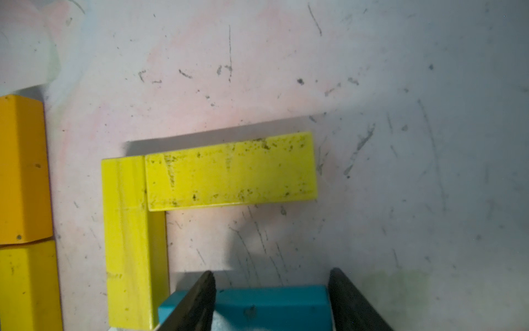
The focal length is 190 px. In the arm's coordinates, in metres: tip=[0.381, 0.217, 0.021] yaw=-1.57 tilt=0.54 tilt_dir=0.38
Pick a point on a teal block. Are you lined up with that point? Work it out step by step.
Teal block: pixel (272, 309)
Spot straight below the gripper: (271, 268)
Error right in the picture ~ 0.003 m
Error up in the picture ~ -0.011 m
Picture right, in the arm's axes = (cos(yaw), sin(yaw)) = (cos(-1.57), sin(-1.57)) = (0.001, -1.000)
Picture up, in the arm's axes = (-sin(yaw), cos(yaw)) = (1.000, 0.001)
Move = error right * picture right + error up * picture up = 0.003 * (0.001, -1.000) + (-0.011) * (1.000, 0.001) = (-0.011, -0.003) m
New position = tip + move = (0.381, 0.217) + (-0.011, -0.003) = (0.370, 0.214) m
Length of the move = sqrt((-0.011)**2 + (-0.003)**2) = 0.011 m
Lined up (within 0.02 m)? 0.011 < 0.02, so yes
